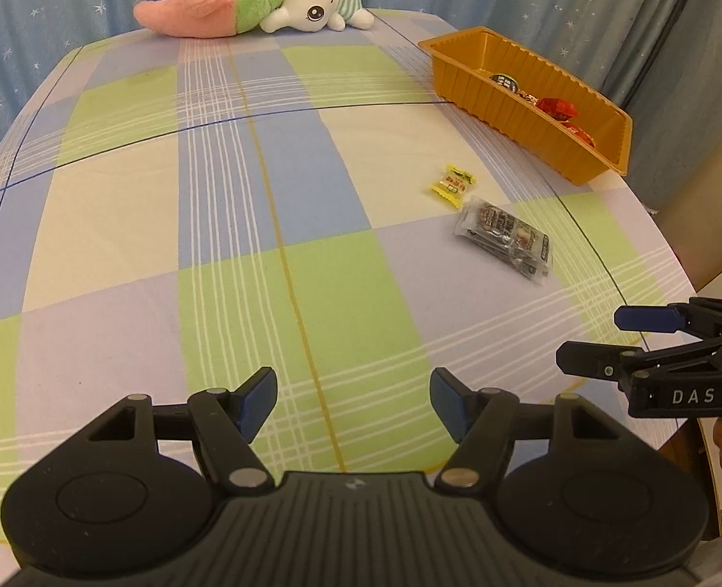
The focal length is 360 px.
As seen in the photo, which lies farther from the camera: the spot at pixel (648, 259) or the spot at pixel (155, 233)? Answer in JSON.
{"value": "spot at pixel (648, 259)"}
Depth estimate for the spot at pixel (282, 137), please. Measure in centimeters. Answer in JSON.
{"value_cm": 31.7}
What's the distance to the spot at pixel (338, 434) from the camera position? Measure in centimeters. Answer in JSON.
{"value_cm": 19.7}
